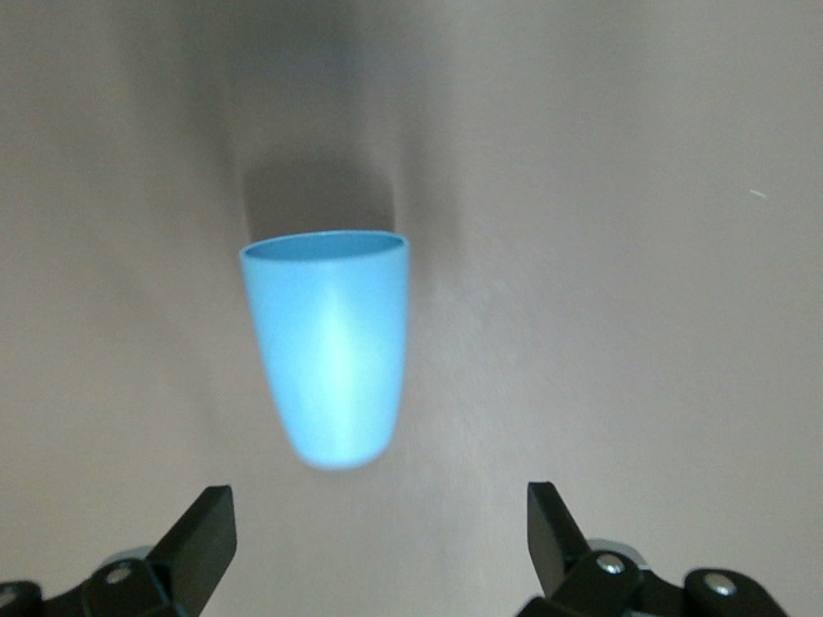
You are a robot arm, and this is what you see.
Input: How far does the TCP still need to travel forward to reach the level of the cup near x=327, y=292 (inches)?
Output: That'd be 1.7 in.
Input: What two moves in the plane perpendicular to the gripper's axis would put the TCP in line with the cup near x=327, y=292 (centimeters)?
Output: Move the gripper 2.4 cm to the left and 6.2 cm up.
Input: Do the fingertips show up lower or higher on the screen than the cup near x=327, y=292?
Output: The fingertips are lower in the photo.
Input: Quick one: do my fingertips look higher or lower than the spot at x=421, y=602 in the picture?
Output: In the picture, the fingertips appear higher than the spot at x=421, y=602.
